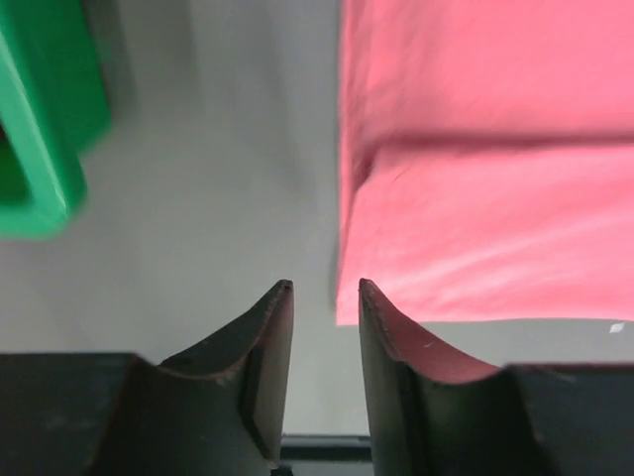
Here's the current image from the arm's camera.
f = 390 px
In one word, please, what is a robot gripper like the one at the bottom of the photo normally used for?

Grasping

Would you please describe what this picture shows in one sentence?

A dark two-fingered gripper is positioned over the edge of a folded pink cloth on a grey surface, with part of a green plastic container at the upper left.

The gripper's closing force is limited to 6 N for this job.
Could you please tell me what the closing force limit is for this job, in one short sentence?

The closing force limit is 6 N.

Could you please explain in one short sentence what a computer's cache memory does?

Cache memory keeps frequently used data close to the processor so it can be accessed quickly.

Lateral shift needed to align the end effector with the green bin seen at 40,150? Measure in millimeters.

left: 82

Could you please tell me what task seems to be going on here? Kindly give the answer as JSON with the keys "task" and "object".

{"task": "picking up or folding", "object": "pink cloth"}

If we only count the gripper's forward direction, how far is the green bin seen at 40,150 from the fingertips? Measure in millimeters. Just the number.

8

